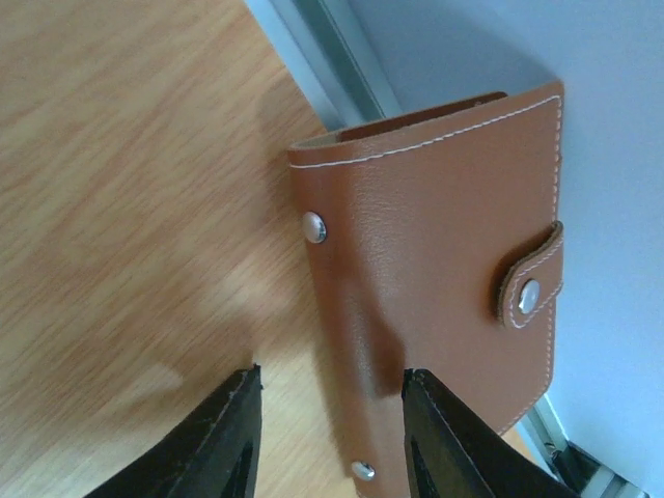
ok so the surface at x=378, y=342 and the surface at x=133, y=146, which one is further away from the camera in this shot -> The surface at x=378, y=342.
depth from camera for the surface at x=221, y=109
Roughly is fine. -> 8 cm.
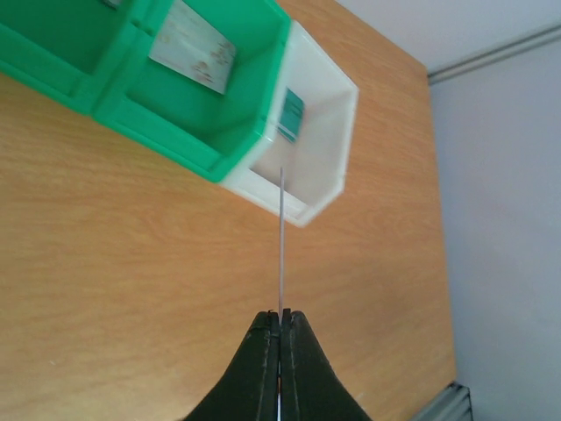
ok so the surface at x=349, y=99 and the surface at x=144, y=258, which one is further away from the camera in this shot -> The surface at x=349, y=99.
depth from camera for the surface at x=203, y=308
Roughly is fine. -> 33 cm.
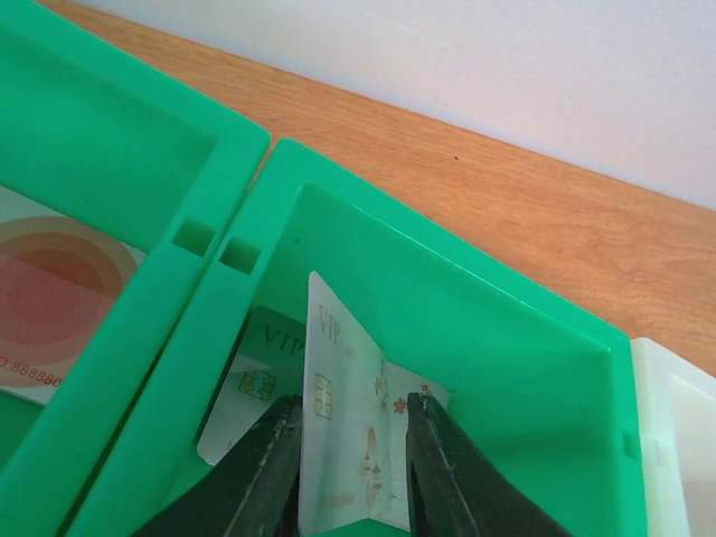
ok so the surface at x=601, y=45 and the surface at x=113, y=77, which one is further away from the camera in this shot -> The surface at x=601, y=45.
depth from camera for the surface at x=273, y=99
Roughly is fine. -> 22 cm.
